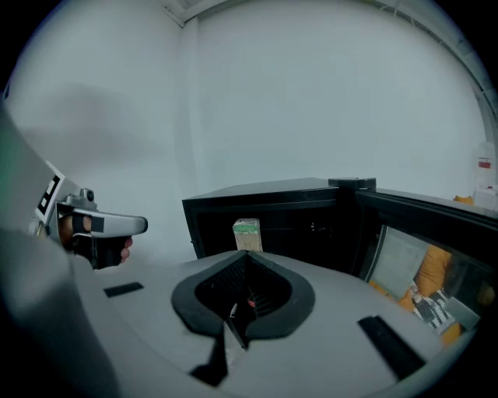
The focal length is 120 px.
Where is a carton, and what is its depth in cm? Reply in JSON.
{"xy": [247, 235], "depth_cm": 24.7}
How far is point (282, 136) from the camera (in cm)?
48.4
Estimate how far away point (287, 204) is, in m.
0.202
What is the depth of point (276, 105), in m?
0.459
